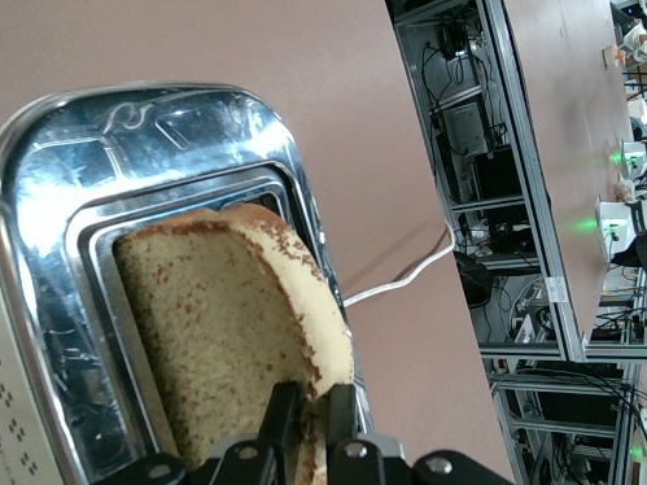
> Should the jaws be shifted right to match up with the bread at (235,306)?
Nope
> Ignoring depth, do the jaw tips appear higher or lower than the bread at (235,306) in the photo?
Lower
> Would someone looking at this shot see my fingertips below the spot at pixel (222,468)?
Nope
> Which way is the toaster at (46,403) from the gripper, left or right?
Left
